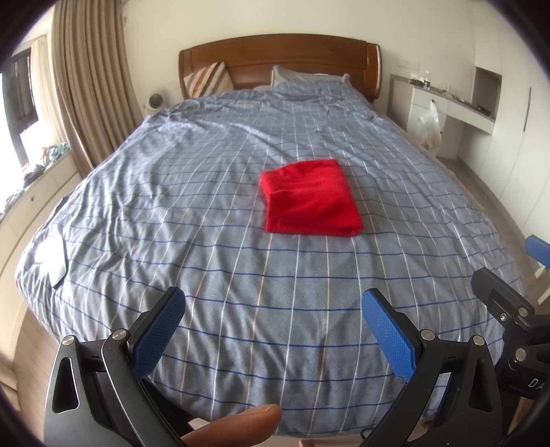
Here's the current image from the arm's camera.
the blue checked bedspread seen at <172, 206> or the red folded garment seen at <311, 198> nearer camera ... red folded garment
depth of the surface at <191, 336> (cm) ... 26.3
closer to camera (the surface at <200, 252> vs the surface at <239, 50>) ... surface at <200, 252>
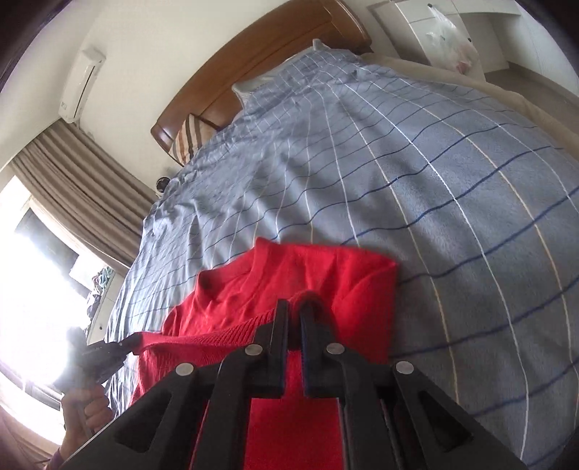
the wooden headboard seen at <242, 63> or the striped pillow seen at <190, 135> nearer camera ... wooden headboard
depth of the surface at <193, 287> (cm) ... 35.7
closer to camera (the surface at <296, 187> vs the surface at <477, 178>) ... surface at <477, 178>
